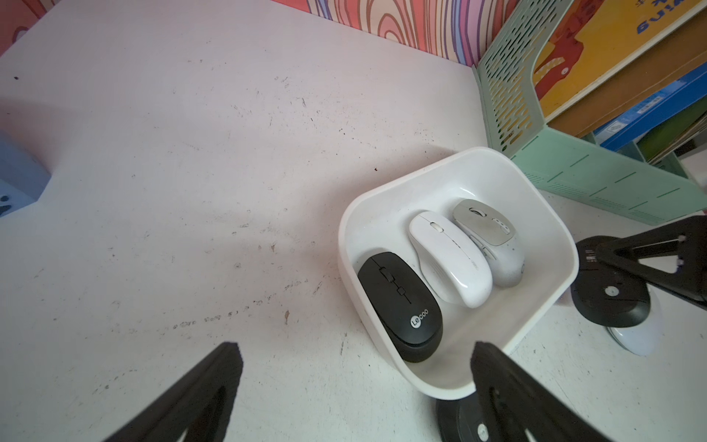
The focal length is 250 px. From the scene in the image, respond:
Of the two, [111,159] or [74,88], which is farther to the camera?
[74,88]

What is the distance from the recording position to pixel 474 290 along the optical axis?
24.8 centimetres

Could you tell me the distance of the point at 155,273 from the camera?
209mm

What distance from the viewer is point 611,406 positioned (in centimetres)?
26.5

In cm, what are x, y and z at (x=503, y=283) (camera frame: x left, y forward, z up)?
(-16.6, 27.6, -6.8)

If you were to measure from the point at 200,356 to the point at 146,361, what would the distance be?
0.117ft

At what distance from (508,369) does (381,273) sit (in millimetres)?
162

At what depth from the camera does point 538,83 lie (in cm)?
36.9

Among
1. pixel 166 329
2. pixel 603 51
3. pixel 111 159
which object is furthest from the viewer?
pixel 603 51

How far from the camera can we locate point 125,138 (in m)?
0.251

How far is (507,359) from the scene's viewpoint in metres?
0.082

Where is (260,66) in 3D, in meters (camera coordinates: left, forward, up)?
(0.132, 0.346, 0.198)

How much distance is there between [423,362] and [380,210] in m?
0.144

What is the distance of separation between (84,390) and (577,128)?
55.1cm

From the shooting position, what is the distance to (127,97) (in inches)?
10.70

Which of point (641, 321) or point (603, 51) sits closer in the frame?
point (641, 321)

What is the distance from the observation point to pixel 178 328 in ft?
0.646
